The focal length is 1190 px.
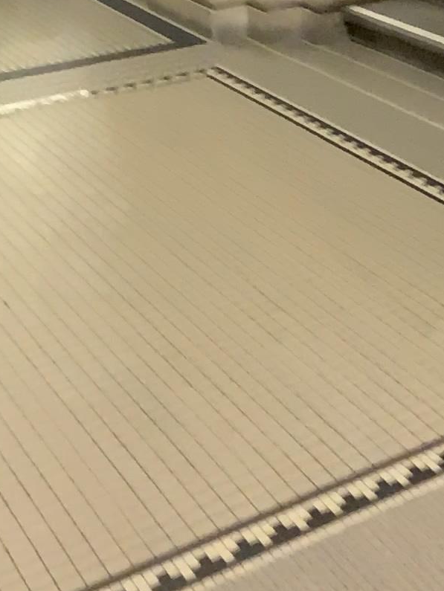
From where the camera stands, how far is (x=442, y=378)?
271 centimetres

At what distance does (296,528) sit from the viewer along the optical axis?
7.47ft

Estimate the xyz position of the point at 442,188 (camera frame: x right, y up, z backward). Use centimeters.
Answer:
(69, 33, -367)

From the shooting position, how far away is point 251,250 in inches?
133

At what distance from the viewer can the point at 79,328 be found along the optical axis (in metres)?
3.01

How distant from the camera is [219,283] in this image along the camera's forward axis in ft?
10.5

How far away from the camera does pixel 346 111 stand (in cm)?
434

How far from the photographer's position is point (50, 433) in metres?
2.60

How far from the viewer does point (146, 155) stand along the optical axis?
404 centimetres

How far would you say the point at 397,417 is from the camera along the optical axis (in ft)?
8.46
